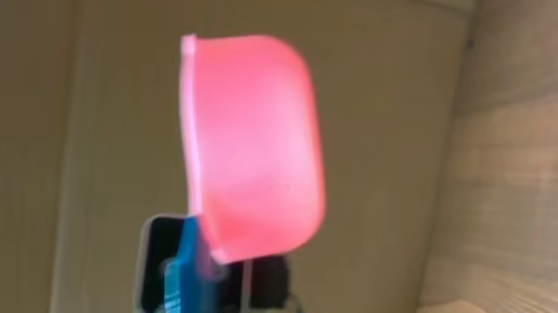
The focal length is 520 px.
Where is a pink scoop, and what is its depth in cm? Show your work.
Pixel: (254, 162)
Opposite edges: (239, 38), (263, 254)
Size in the image = √((263 - 239)² + (254 - 38)²) = 217 px
Physical size ≈ 6.2 cm
Depth = focal length × physical size / size in the image = 520 × 6.2 / 217 = 14.9 cm
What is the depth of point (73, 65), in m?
0.77
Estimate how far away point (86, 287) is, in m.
0.82
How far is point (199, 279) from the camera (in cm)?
10.9
